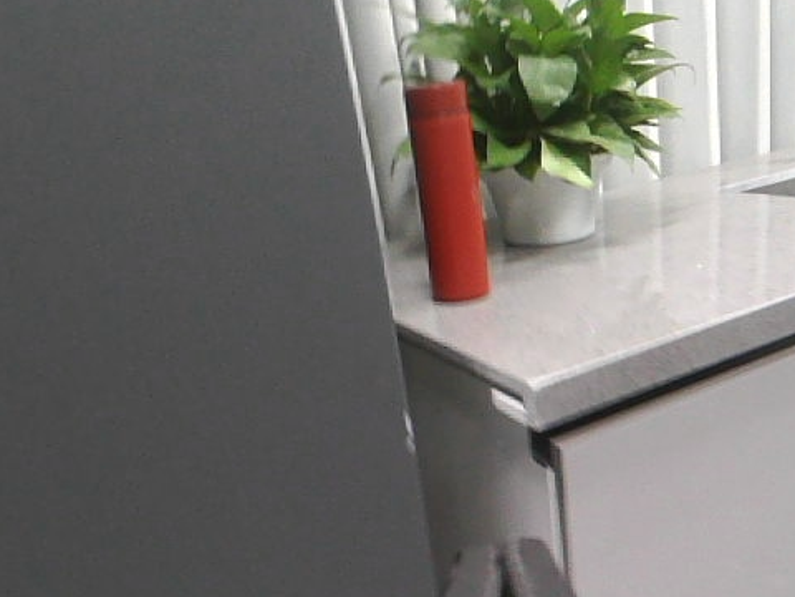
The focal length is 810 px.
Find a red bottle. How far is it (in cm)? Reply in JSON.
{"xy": [444, 191], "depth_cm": 91.4}
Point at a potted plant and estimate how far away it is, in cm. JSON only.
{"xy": [549, 90], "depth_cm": 100.3}
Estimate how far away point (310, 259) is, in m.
0.522
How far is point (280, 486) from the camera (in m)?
0.553
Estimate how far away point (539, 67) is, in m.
1.004
